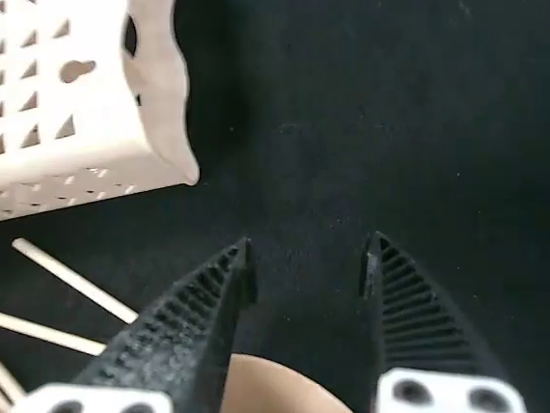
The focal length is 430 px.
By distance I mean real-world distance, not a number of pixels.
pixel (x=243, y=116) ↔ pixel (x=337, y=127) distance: 0.053m
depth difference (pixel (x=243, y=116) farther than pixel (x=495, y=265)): 0.041m
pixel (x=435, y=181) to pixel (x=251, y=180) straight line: 0.096m
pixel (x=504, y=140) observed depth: 0.219m
